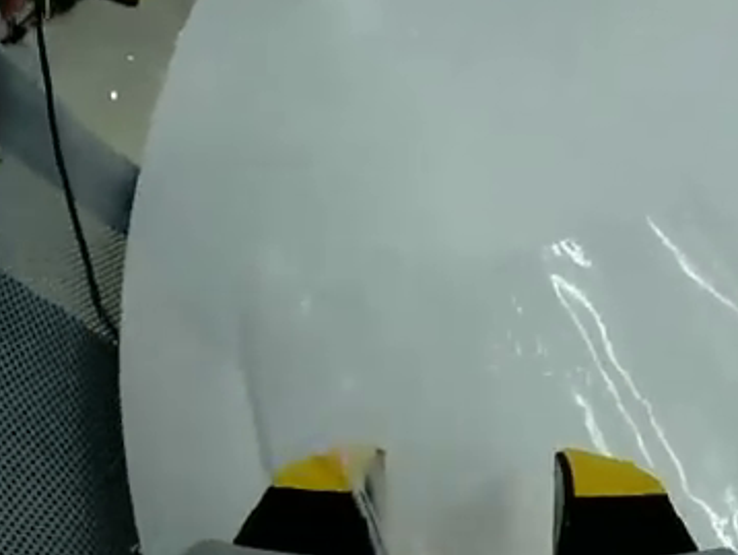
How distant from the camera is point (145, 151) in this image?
0.277 m

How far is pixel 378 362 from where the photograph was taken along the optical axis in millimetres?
177

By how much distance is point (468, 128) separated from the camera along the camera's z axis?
24.6 cm

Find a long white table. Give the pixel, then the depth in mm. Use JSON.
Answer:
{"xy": [485, 124], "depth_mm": 247}

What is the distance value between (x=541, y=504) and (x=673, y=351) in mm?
91

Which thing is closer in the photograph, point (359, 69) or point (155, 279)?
point (155, 279)

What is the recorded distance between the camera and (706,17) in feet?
1.112

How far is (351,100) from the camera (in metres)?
0.274

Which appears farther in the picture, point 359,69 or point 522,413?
point 359,69

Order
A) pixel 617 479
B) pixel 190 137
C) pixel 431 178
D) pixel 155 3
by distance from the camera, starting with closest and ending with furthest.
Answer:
1. pixel 617 479
2. pixel 431 178
3. pixel 190 137
4. pixel 155 3

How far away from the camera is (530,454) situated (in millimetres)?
147

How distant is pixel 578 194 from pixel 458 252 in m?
0.076

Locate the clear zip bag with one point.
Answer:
(629, 353)

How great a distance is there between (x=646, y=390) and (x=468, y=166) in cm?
14.9

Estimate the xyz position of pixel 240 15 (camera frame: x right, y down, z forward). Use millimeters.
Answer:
(-151, -268, 389)

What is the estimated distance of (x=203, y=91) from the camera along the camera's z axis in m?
0.307

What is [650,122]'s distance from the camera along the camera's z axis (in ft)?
0.776

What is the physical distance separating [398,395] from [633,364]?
0.328ft

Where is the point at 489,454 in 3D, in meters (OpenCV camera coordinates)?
(0.042, 0.068, 0.150)
